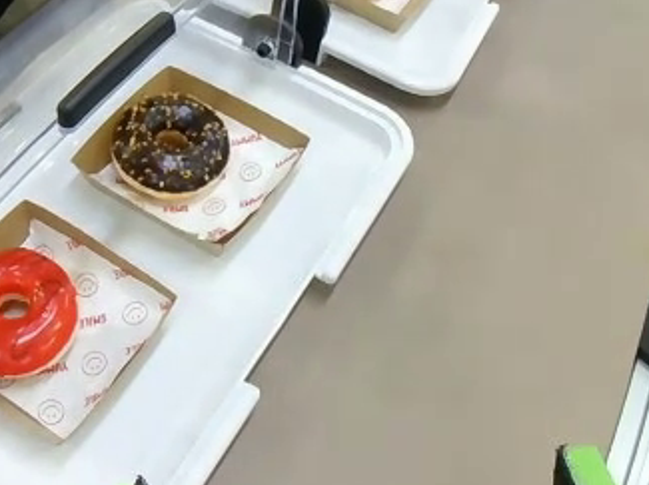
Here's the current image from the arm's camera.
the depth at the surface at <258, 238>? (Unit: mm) 547
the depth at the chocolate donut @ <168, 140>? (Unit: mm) 548
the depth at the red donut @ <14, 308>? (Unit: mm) 460
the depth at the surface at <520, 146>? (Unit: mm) 659
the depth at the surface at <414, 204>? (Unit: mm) 599
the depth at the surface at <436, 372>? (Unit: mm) 522
